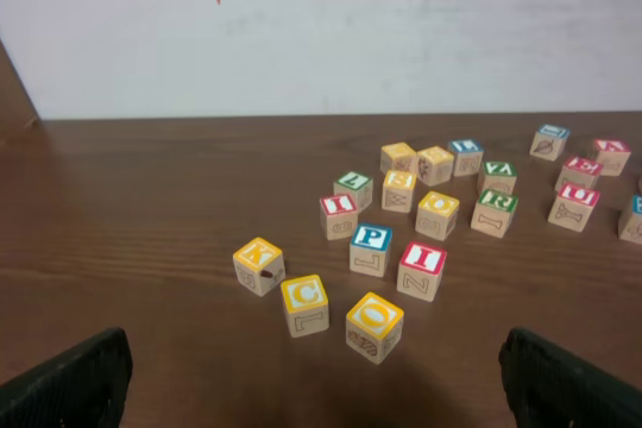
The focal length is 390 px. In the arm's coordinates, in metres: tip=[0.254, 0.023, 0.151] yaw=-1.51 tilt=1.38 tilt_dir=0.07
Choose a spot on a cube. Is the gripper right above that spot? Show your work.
Cube: at (373, 316)
Spot straight below the gripper: below the picture
Offset right in the picture ~ 0.038 m
Offset up in the picture ~ 0.110 m
Picture right, in the arm's axes = (cos(yaw), sin(yaw)) = (cos(-1.51), sin(-1.51)) = (0.061, -0.998)
Picture up, in the arm's axes = (-sin(yaw), cos(yaw)) = (0.998, 0.061)
Move = offset right * picture right + offset up * picture up = 0.038 * (0.061, -0.998) + 0.110 * (0.998, 0.061) = (0.112, -0.031) m
Goal = tip + move = (0.254, 0.023) + (0.112, -0.031) = (0.366, -0.008) m
Length of the move = sqrt(0.112**2 + (-0.031)**2) = 0.116 m
Lined up (within 0.02 m)? 0.116 >= 0.02, so no
